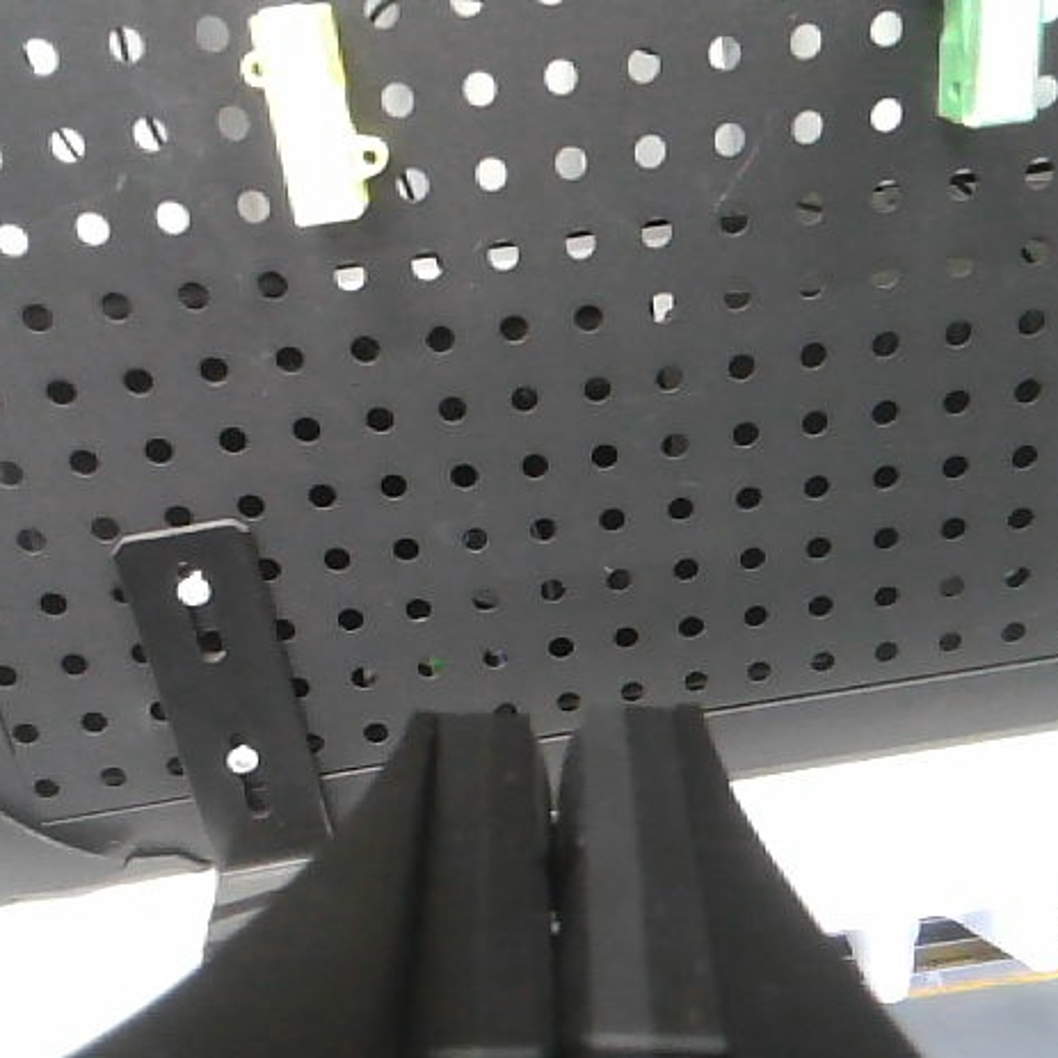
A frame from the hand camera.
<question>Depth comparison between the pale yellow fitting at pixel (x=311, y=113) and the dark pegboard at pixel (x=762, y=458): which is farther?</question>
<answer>The dark pegboard.</answer>
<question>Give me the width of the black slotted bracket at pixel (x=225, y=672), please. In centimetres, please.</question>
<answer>3.0 cm.</answer>
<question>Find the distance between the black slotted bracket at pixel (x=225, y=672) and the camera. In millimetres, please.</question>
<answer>259 mm.</answer>
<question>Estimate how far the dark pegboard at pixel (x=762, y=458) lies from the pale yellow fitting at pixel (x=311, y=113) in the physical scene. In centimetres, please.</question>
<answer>11.9 cm.</answer>
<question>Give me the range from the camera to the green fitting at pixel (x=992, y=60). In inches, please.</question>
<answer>8.1 in.</answer>
